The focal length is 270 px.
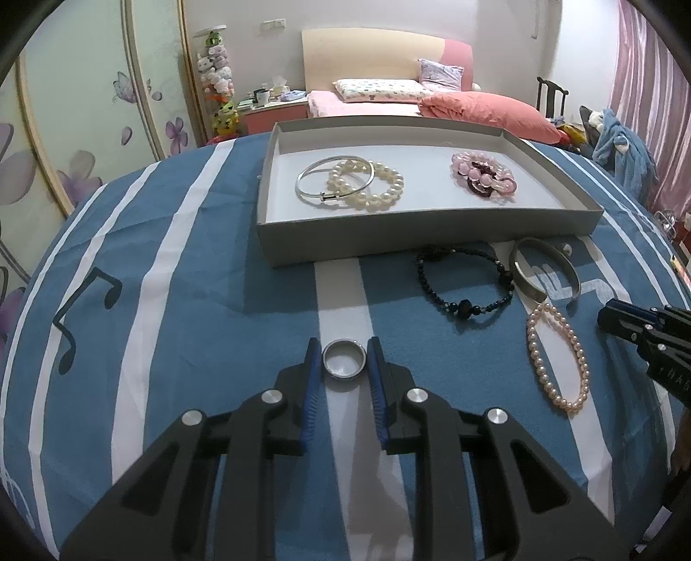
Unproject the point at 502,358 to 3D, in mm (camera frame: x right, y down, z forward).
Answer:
(87, 43, 124)

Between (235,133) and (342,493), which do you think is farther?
(235,133)

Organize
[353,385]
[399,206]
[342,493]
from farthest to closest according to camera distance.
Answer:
1. [399,206]
2. [353,385]
3. [342,493]

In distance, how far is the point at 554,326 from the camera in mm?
134

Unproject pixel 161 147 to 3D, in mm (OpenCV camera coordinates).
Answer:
(-1004, -736, 1062)

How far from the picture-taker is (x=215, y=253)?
0.574ft

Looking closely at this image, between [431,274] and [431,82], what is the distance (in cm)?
227.0

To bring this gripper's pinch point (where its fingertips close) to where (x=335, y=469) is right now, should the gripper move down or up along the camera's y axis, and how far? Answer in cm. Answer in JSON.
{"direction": "down", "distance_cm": 4.6}

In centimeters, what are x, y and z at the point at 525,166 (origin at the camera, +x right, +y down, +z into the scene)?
(24.5, -15.6, 27.4)

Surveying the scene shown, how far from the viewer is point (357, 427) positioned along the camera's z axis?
0.106m

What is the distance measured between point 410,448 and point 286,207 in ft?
0.620

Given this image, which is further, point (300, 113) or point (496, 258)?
point (300, 113)

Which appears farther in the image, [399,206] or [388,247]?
[399,206]

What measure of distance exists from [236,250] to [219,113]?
2010mm

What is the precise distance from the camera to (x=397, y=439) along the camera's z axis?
6.1 cm

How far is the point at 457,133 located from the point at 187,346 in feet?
1.249

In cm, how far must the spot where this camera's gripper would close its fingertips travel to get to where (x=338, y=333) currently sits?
1.1

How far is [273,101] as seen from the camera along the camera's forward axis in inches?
60.47

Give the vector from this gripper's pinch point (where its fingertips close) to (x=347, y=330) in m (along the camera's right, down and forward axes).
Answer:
(0.002, -0.009, 0.008)

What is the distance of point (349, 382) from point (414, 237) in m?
0.096

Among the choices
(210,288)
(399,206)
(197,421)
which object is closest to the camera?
(197,421)

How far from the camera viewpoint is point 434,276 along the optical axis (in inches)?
6.31

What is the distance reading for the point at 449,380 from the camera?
0.389ft

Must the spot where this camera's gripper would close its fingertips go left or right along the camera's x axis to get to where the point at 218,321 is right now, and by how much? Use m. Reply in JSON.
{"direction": "left", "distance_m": 0.073}

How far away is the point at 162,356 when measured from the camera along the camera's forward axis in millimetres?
124

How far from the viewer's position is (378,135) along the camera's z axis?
28.9 centimetres

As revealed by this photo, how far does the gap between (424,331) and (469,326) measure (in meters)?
0.028
